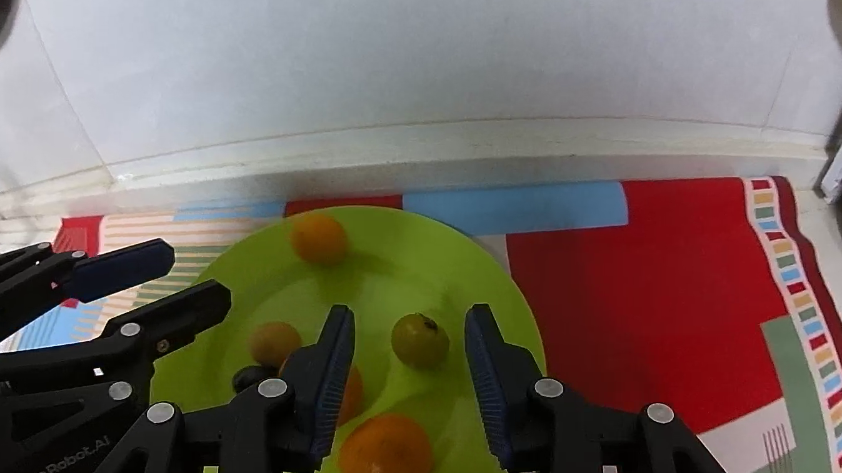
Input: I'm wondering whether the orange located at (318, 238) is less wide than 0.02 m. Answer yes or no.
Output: No
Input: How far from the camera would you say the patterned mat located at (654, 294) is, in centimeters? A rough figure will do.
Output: Roughly 20 cm
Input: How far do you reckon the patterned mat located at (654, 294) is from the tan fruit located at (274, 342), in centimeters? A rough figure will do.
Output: Roughly 22 cm
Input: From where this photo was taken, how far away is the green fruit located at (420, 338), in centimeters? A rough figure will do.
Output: Roughly 18 cm
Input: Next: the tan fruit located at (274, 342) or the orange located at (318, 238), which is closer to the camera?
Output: The tan fruit
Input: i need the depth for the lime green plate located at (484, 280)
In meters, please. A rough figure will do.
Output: Roughly 0.21 m
